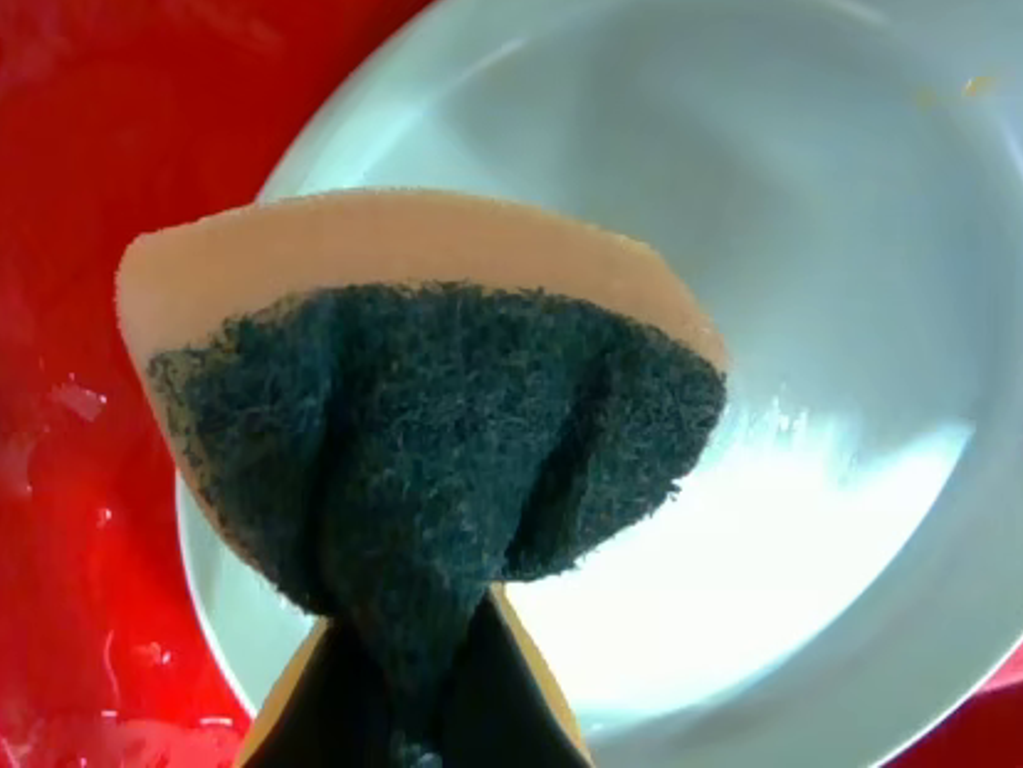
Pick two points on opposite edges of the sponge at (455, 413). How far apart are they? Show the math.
True size ≈ 4.7 cm
Endpoints: (286, 203), (574, 561)
Apparent size = √((574 - 286)² + (561 - 203)²) = 459 px
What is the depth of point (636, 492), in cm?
8.3
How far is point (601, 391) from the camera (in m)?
0.080
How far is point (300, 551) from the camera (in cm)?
7.8
